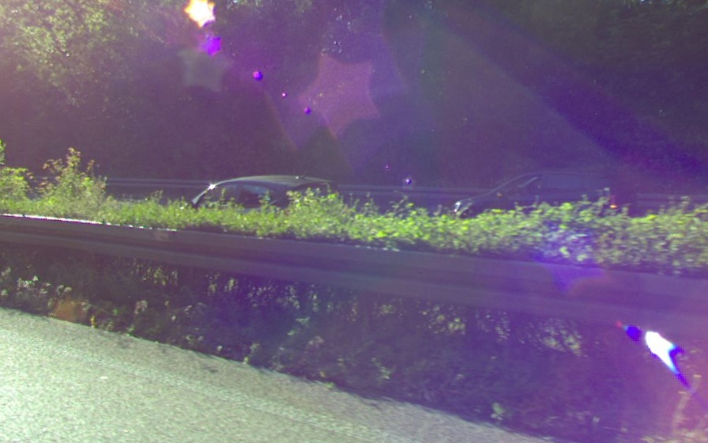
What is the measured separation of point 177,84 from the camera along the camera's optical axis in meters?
34.4

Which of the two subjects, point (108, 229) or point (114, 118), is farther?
point (114, 118)

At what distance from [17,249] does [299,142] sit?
66.0 ft

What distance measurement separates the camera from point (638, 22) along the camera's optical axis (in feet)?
67.4

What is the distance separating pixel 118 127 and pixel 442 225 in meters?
31.5

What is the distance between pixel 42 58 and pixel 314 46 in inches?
1061

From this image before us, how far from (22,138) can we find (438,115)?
85.7 feet

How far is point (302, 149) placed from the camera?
2861cm

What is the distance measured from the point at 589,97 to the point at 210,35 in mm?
16163

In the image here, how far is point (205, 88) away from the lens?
31.4 metres

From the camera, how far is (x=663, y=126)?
69.2 feet

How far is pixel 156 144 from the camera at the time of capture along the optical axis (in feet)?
109

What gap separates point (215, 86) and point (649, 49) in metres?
17.2

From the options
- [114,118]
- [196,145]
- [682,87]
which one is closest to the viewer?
[682,87]

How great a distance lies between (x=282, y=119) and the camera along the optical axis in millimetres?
30172

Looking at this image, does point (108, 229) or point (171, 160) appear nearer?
point (108, 229)

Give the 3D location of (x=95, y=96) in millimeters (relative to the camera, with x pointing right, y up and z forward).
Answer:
(-11728, 5539, 35383)

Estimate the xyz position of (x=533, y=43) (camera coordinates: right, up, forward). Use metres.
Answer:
(6.22, 5.97, 26.83)

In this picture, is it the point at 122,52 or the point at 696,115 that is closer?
the point at 696,115

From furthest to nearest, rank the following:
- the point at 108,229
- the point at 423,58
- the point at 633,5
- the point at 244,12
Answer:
the point at 244,12 → the point at 423,58 → the point at 633,5 → the point at 108,229

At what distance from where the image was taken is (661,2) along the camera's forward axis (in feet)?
71.6

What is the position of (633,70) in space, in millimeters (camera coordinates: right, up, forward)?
(7535, 3941, 20944)

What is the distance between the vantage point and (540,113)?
913 inches
